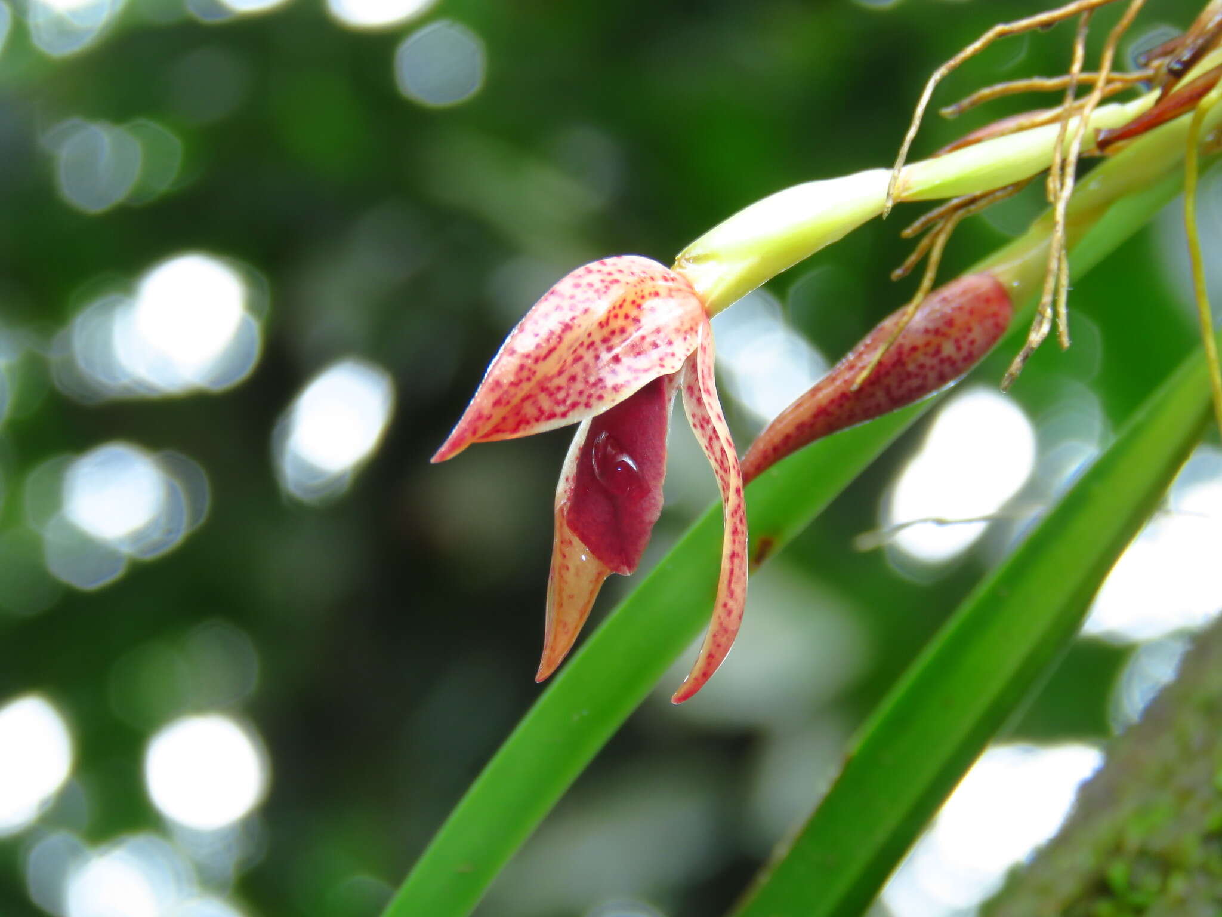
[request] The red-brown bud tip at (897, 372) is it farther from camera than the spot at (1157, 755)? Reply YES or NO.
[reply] NO.
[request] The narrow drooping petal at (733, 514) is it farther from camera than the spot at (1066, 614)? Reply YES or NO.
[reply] NO.
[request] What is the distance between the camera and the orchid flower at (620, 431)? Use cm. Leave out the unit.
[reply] 10.1
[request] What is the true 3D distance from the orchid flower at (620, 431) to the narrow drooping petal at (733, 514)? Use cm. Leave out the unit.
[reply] 1.0
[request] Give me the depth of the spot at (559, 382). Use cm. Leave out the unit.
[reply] 9.7
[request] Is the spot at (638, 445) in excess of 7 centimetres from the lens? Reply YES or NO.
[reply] YES.
